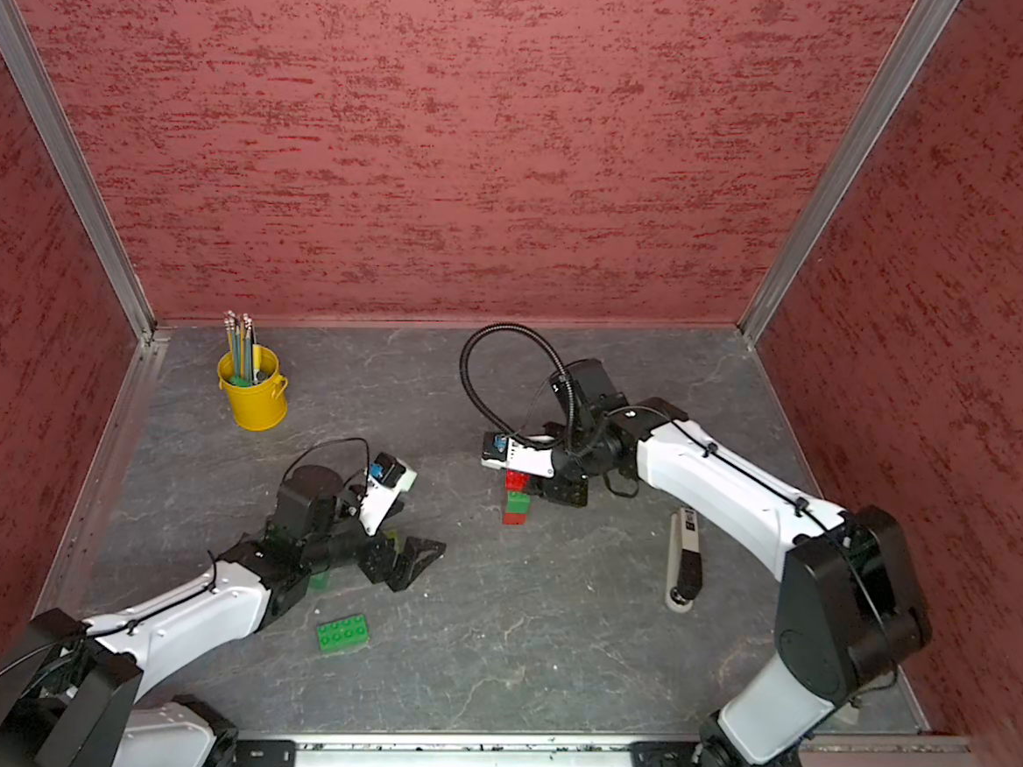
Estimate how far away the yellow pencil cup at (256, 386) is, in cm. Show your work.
Real span: about 14.7 cm
Opposite edges: (238, 347), (273, 426)
Span in the image = sqrt((273 - 238)^2 + (426 - 347)^2) = 86 px
Focal length: about 630 px
Distance = focal length * real span / span in the image = 630 * 14.7 / 86 = 107.7 cm
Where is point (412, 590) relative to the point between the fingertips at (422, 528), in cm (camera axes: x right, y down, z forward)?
-1.5, 10.3, 6.3
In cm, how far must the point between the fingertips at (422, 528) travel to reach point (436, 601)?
12.9
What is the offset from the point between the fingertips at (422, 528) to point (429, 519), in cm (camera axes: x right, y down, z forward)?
1.1, 1.7, 13.4
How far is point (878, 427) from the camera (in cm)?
93.3
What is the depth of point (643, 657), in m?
0.849
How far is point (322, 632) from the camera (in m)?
0.848
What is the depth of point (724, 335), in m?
1.228
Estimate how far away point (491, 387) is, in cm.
115.0
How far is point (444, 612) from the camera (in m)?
0.886
